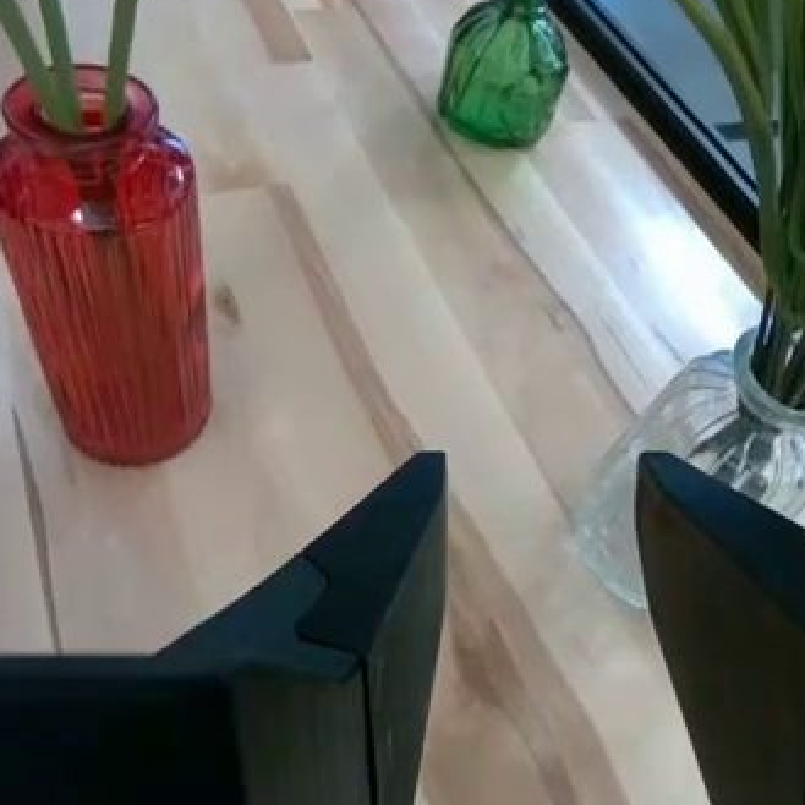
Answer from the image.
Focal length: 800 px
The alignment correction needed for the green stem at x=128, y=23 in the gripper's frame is 90 mm left and 64 mm up.
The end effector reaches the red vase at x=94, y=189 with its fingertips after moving 110 mm left, 25 mm up and 107 mm forward.
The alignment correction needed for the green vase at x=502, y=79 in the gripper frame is 2 mm left and 46 mm up.
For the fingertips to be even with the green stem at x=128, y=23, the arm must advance 94 mm.
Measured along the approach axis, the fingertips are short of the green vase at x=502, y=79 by 342 mm.
